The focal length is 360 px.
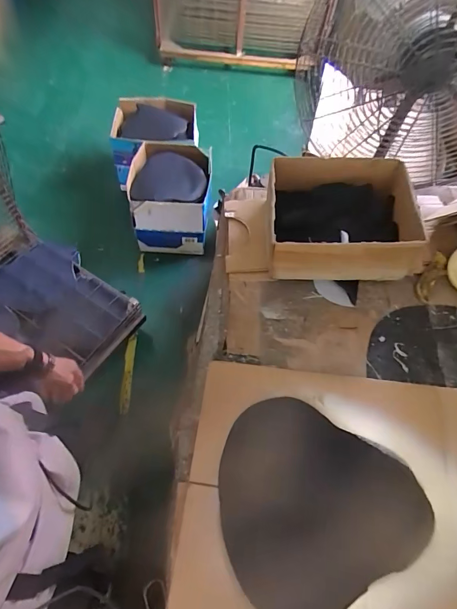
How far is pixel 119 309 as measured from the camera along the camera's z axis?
1.48 meters

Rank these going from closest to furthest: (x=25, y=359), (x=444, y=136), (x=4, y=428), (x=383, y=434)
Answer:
(x=4, y=428) → (x=25, y=359) → (x=383, y=434) → (x=444, y=136)

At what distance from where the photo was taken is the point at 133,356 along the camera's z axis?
1.58 meters

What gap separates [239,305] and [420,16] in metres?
0.83

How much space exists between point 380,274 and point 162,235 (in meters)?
1.20

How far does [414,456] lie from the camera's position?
682 millimetres

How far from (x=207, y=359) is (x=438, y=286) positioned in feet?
1.91

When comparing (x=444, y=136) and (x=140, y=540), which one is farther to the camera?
(x=140, y=540)

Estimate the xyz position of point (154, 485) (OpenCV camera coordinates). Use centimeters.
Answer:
(-27.5, 67.7, 133.6)

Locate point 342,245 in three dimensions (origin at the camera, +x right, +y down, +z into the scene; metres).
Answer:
(0.237, -0.123, 0.746)

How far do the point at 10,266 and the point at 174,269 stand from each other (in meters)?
0.76

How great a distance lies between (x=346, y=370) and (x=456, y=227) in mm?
486

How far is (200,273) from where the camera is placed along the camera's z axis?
1871 millimetres

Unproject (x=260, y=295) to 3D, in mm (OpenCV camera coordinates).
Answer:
(78, -22, 871)

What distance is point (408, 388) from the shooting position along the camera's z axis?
754 mm

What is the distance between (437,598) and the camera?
579 millimetres

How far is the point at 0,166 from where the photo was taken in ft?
3.85

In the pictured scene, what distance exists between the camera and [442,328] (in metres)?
0.83

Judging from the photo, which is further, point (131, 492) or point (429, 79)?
point (131, 492)

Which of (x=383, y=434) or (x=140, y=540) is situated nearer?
(x=383, y=434)

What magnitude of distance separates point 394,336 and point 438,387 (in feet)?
0.44

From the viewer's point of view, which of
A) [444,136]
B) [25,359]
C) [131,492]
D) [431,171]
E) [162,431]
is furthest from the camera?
[162,431]

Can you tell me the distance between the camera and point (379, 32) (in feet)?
2.91
